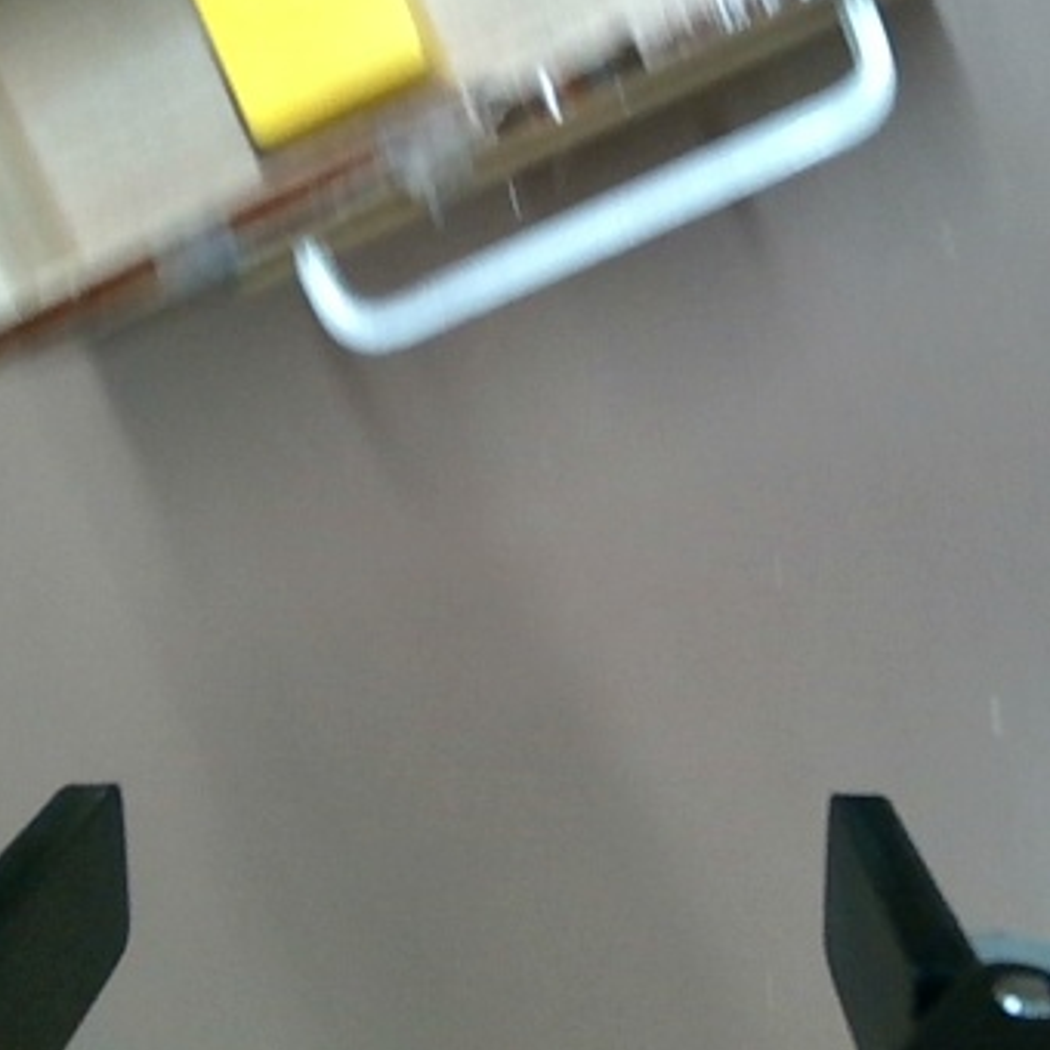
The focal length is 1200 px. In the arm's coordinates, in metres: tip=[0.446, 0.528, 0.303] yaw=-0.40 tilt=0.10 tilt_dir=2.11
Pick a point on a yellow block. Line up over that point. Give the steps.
Yellow block: pixel (307, 10)
Going straight down, the gripper lands at: (596, 492)
Offset right in the picture ≈ -0.062 m
Offset up in the picture ≈ 0.146 m
Picture right, in the arm's axes = (cos(yaw), sin(yaw)) = (cos(-0.40), sin(-0.40)) = (0.921, -0.389)
Picture up, in the arm's axes = (-sin(yaw), cos(yaw)) = (0.389, 0.921)
Move = offset right × picture right + offset up × picture up = -0.062 × (0.921, -0.389) + 0.146 × (0.389, 0.921) = (0.000, 0.159) m
Goal = tip + move = (0.446, 0.528) + (0.000, 0.159) = (0.446, 0.687) m
Length of the move = √(0.000² + 0.159²) = 0.159 m
Lined up to begin with (within 0.02 m)? 0.159 ≥ 0.02, so no
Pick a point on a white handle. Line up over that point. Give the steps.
White handle: pixel (829, 121)
Going straight down, the gripper lands at: (596, 492)
Offset right in the picture ≈ 0.068 m
Offset up in the picture ≈ 0.119 m
Picture right, in the arm's axes = (cos(yaw), sin(yaw)) = (cos(-0.40), sin(-0.40)) = (0.921, -0.389)
Picture up, in the arm's axes = (-sin(yaw), cos(yaw)) = (0.389, 0.921)
Move = offset right × picture right + offset up × picture up = 0.068 × (0.921, -0.389) + 0.119 × (0.389, 0.921) = (0.109, 0.083) m
Goal = tip + move = (0.446, 0.528) + (0.109, 0.083) = (0.555, 0.611) m
Length of the move = √(0.109² + 0.083²) = 0.137 m
Lined up to begin with (within 0.02 m)? 0.137 ≥ 0.02, so no
